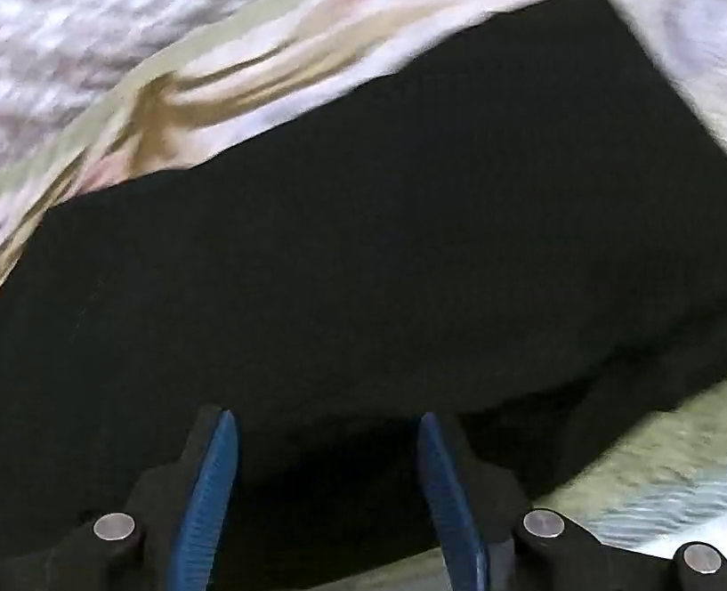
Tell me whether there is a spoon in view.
No, there is no spoon in view.
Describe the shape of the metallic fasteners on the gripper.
They are round, flat discs that look slightly oval from this angle.
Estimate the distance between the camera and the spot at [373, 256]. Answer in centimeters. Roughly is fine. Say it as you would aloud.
Sixteen centimetres
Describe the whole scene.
A large piece of plain black fabric fills most of the view, lying on a patterned fabric with tan, pink, white and green areas. A whitish, textured surface shows in the upper left corner. Two dark gripper fingers with blue ridged inner pads reach in from the bottom edge over the black fabric.
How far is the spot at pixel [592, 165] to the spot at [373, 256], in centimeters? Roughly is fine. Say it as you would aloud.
Seven centimetres
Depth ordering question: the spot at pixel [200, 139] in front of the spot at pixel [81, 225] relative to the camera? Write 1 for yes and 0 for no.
0
